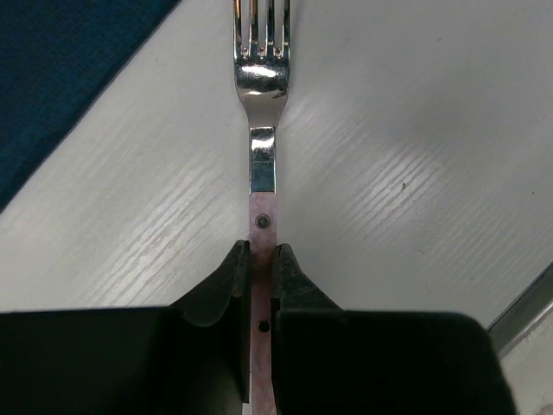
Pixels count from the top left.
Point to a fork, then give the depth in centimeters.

[262, 78], 14 centimetres

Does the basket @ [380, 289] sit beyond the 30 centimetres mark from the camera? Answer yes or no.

The camera can't see the basket from here.

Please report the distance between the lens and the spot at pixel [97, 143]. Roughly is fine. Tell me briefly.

In camera coordinates, the spot at pixel [97, 143] has a depth of 15 centimetres.

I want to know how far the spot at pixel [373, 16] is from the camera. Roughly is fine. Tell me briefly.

The spot at pixel [373, 16] appears at a camera distance of 15 centimetres.

